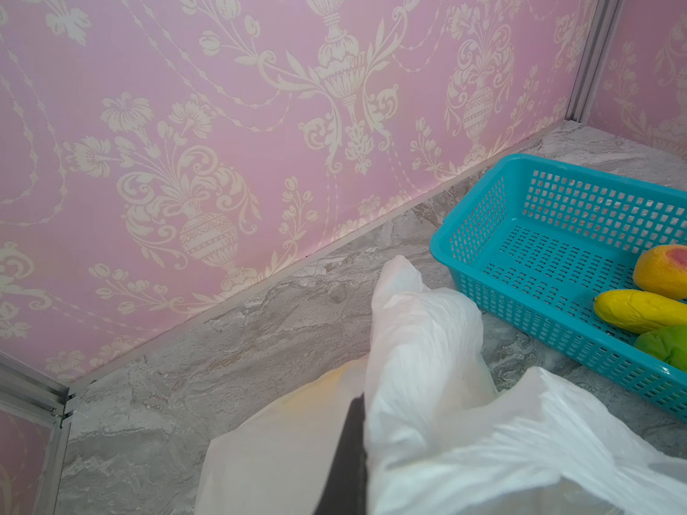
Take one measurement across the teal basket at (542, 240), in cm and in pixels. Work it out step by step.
Real size ≈ 26.2 cm
Edge pixels: (610, 378), (655, 185)
Apparent size = √((655 - 610)² + (378 - 185)²) = 198 px
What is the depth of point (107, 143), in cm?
36.8
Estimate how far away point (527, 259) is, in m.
0.506
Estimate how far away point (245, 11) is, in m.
0.368
